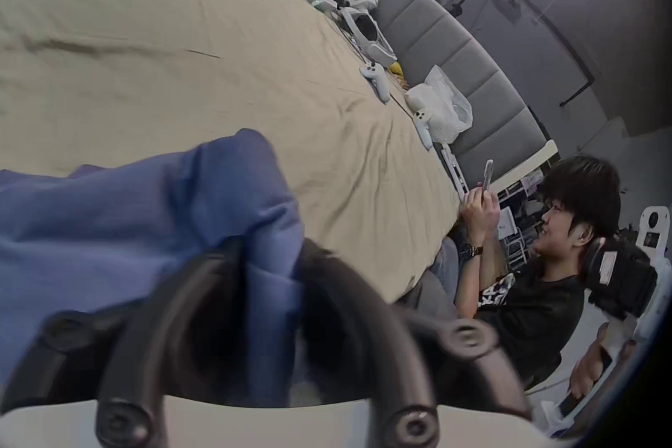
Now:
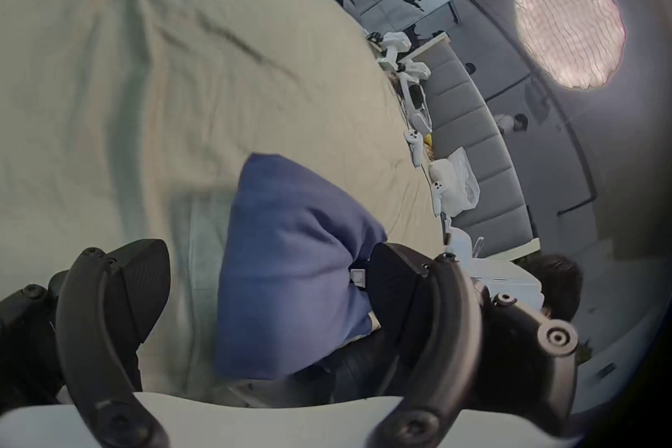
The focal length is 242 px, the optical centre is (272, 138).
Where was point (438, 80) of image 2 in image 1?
[389, 4]
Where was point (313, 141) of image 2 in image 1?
[177, 121]
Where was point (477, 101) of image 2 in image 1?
[436, 11]
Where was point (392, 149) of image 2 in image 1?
[339, 92]
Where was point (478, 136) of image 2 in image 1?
[450, 48]
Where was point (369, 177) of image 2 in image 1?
[296, 138]
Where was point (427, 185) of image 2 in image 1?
[406, 118]
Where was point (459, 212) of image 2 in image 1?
[455, 136]
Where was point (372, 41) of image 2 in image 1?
out of view
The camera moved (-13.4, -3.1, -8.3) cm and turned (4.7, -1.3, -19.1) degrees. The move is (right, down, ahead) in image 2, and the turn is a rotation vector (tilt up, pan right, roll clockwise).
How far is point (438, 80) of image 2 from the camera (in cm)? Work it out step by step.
In image 1: (389, 4)
Lens distortion: too large to triangulate
Depth ≈ 104.6 cm
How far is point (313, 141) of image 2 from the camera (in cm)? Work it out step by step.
In image 1: (177, 121)
Lens distortion: small
Corrected for the turn = (177, 121) rotated by (-4.7, 1.3, 19.1) degrees = (191, 112)
Shift in x = 191 - 313 = -122 px
Pixels from centre = 191 - 272 = -81 px
Depth = (focal length · move right - pixels from centre · move ahead) / shift = (242 · (-13.4) - (-81) · (-8.3)) / (-122) = (-3242.8 - 672.3) / (-122) = -3915.1 / (-122) = 32.1 cm
